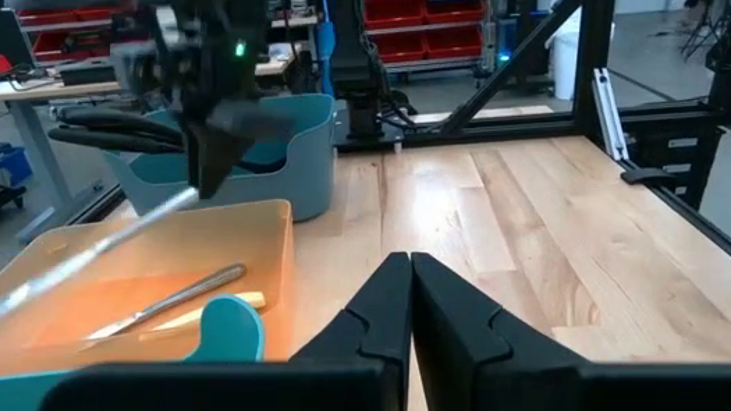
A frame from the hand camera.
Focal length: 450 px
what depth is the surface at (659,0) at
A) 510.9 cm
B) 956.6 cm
A
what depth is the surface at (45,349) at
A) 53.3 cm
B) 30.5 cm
B
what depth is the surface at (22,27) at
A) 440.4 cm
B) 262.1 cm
A
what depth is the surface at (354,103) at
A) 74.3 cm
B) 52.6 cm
A
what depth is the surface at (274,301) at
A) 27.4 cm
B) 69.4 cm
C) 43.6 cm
C
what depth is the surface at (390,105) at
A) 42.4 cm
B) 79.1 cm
B
